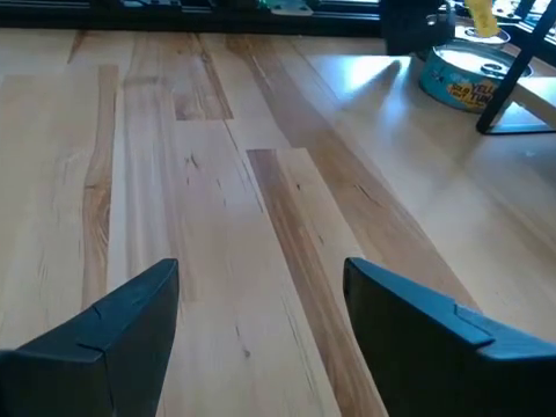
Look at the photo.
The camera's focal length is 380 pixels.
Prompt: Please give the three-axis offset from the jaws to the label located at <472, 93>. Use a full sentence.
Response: Relative to the jaws and in their own frame, the label located at <472, 93> is 19.7 cm to the right, 3.7 cm up and 24.2 cm forward.

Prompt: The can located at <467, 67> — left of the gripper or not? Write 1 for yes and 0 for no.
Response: 0

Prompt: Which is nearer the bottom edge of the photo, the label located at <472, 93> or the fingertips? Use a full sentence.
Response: The fingertips are closer to the bottom edge than the label located at <472, 93>.

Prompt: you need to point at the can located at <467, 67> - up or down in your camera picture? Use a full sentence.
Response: To face the can located at <467, 67> head-on, the arm should shift in its camera frame up.

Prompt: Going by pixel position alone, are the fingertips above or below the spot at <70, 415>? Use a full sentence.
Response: The fingertips appear above the spot at <70, 415> in the picture.

